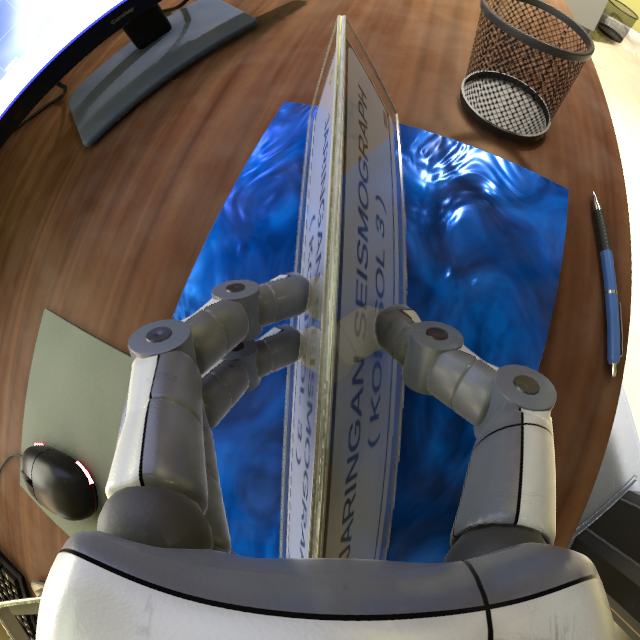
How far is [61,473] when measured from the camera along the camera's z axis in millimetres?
183

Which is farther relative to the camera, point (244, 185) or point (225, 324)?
point (244, 185)

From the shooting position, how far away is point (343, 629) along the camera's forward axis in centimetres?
2.0

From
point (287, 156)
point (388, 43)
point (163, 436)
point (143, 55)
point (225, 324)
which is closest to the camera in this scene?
point (163, 436)

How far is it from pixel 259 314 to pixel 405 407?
104mm

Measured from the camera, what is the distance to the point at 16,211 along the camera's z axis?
0.285 meters

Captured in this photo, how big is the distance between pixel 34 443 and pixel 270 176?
337mm

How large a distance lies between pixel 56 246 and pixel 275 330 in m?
0.294

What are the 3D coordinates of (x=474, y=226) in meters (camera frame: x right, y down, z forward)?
(0.094, -0.057, 0.178)

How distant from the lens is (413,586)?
27 millimetres

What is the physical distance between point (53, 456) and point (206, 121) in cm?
32.6

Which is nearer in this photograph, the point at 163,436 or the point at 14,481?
the point at 163,436

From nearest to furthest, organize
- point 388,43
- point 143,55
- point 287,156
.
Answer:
point 287,156, point 388,43, point 143,55

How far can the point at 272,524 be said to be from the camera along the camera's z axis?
0.168 m

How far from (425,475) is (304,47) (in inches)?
14.77

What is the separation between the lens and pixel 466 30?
0.224 m

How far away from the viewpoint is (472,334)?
169 millimetres

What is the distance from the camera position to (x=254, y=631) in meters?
0.020

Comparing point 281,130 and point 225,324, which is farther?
point 281,130

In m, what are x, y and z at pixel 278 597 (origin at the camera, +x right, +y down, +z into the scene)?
(-0.004, 0.028, 0.024)

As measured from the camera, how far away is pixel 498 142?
200mm

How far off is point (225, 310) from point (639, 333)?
138.3 centimetres

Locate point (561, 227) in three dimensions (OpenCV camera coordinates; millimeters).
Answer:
(160, -61, 168)
